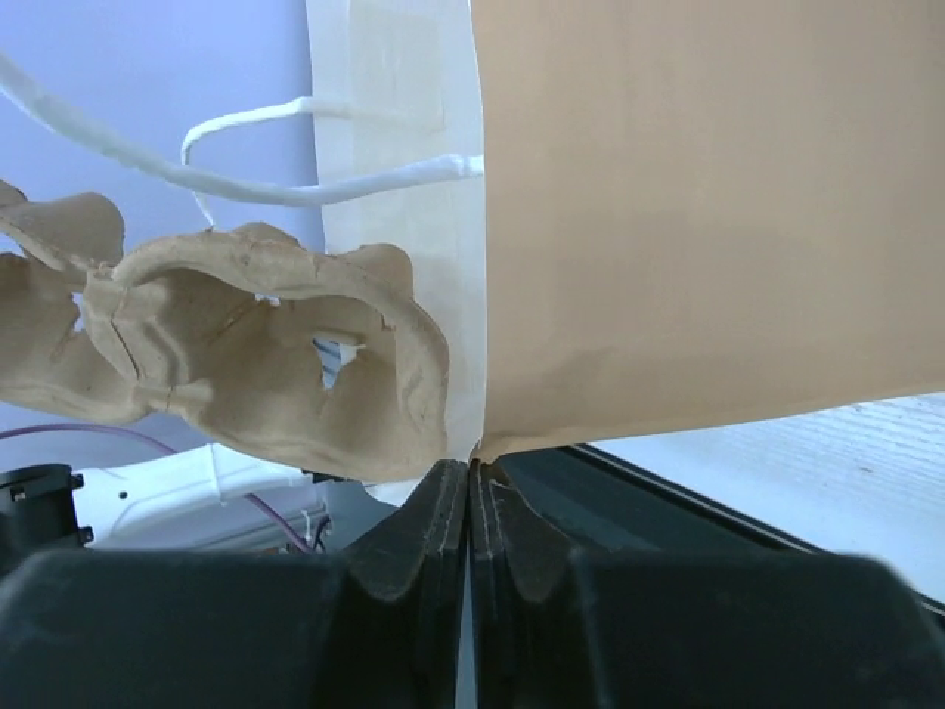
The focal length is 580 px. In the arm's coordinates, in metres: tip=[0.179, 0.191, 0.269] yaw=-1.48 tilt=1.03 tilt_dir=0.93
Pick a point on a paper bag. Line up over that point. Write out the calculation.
Paper bag: at (716, 173)
Spot straight below the gripper: (846, 311)
Gap right in the image ≈ -0.003 m
Gap up in the image ≈ 0.066 m
Image right, in the arm's axes = (cos(yaw), sin(yaw)) = (cos(-1.48), sin(-1.48)) = (0.091, -0.996)
Image up, in the arm's axes = (-sin(yaw), cos(yaw)) = (0.996, 0.091)
Move = gap right * image right + gap up * image up = -0.003 * (0.091, -0.996) + 0.066 * (0.996, 0.091) = (0.065, 0.009) m
New position = tip + move = (0.179, 0.191) + (0.065, 0.009) = (0.244, 0.200) m
Distance to move = sqrt(0.065^2 + 0.009^2) = 0.066 m
Lined up to begin with (within 0.02 m)? 0.066 >= 0.02, so no
